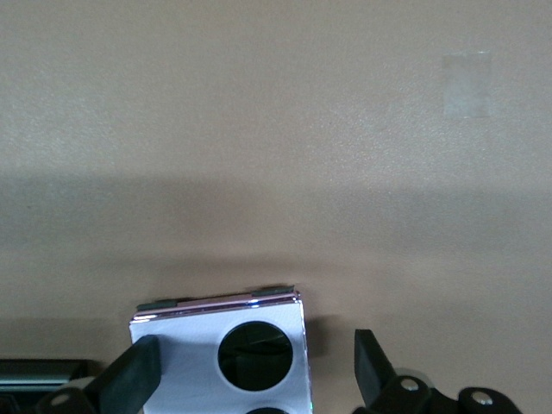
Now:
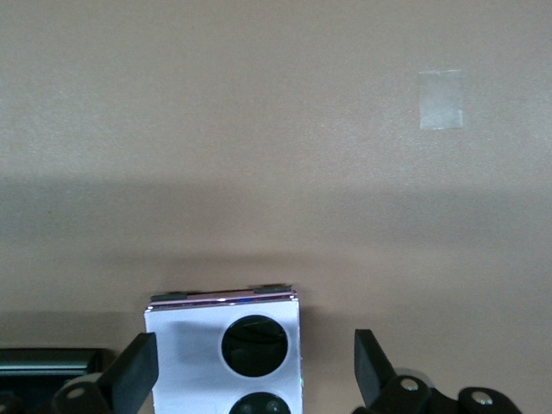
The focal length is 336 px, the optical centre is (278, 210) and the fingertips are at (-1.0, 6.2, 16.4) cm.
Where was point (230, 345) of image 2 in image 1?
[227, 356]
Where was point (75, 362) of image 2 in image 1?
[55, 376]
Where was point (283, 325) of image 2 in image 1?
[286, 331]
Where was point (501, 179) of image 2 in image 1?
[532, 174]
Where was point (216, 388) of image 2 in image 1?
[215, 406]
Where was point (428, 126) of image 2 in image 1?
[452, 114]
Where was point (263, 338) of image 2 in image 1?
[265, 348]
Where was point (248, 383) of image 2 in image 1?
[251, 398]
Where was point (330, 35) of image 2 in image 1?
[345, 13]
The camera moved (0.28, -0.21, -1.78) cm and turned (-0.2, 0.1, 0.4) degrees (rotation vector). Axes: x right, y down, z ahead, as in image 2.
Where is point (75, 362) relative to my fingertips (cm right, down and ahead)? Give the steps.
Match in image 1: (55, 376)
Lens distortion: small
Corrected for the turn = (55, 376) rotated by (0.2, -0.1, -0.4) degrees = (56, 376)
Shift in x = 56 − 75 = -19 px
Pixels from centre = 56 − 278 = -222 px
Depth = (focal length × move right − pixels from centre × move ahead) / shift = (336 × 0.28 − (-222) × (-1.78)) / (-19) = (94.08 − 395.16) / (-19) = -301.08 / (-19) = 15.8 cm
Right of the camera ≈ -9.7 cm
Down from the camera ≈ 7.2 cm
Offset = (right, down, depth) − fingertips = (-9.7, 7.2, 15.8) − (-1.0, 6.2, 16.4) = (-8.7, 1.0, -0.6) cm
Between the fingers? no
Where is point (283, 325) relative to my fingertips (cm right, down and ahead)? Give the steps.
Match in image 1: (286, 331)
Lens distortion: small
Corrected for the turn = (286, 331) rotated by (0.2, -0.1, -0.4) degrees = (286, 330)
Shift in y = 330 − 325 = 5 px, too small to triangulate
Depth ≈ 16.4 cm
Right of the camera = (x − centre x) × depth / focal length = (283 − 278) × 16.4 / 336 = 0.2 cm
Down from the camera = (y − centre y) × depth / focal length = (325 − 210) × 16.4 / 336 = 5.6 cm
Offset = (right, down, depth) − fingertips = (0.2, 5.6, 16.4) − (-1.0, 6.2, 16.4) = (1.2, -0.6, 0.0) cm
Between the fingers? yes
